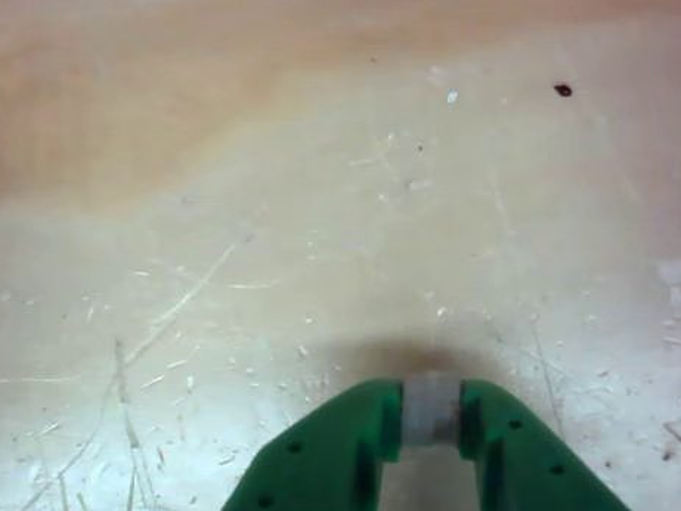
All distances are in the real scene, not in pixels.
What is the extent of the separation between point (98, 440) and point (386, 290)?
0.300 ft

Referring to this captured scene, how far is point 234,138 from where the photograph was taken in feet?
0.479

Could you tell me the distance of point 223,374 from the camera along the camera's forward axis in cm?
14.2

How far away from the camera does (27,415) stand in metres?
0.147

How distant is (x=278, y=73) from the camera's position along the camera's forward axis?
146 mm

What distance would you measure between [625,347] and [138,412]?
131 mm

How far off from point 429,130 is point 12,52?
127 mm

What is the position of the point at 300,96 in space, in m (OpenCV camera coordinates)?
(-0.011, -0.045, 0.144)

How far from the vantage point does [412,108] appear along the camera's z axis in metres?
0.141

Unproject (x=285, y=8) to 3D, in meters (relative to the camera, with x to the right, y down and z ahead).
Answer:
(-0.015, -0.070, 0.146)

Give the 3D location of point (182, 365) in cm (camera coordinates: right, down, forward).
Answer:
(-4.4, 3.1, 14.3)

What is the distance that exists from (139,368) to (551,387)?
0.112 metres

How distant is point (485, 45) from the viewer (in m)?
0.139

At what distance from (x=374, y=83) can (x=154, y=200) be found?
0.070 m

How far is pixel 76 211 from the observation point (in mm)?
150

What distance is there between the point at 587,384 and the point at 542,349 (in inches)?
0.54

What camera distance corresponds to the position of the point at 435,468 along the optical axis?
0.435ft

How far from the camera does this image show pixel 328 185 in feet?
0.466
